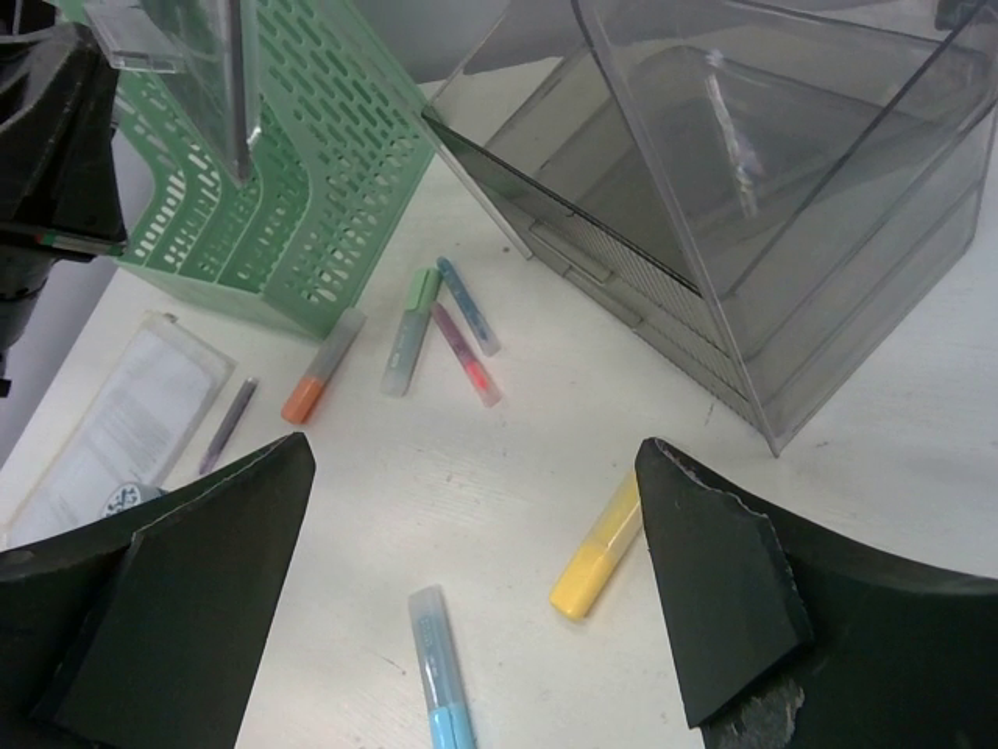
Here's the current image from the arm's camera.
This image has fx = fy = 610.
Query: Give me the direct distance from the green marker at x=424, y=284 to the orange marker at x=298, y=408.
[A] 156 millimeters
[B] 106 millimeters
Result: [A] 156 millimeters
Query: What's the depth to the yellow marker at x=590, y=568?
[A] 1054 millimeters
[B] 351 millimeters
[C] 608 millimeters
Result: [B] 351 millimeters
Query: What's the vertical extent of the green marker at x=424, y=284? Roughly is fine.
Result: 15 millimeters
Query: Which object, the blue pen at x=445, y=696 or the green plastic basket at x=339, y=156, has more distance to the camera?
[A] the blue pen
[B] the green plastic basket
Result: [B] the green plastic basket
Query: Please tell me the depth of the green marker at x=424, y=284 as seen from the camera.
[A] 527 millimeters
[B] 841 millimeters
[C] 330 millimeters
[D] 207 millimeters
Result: [A] 527 millimeters
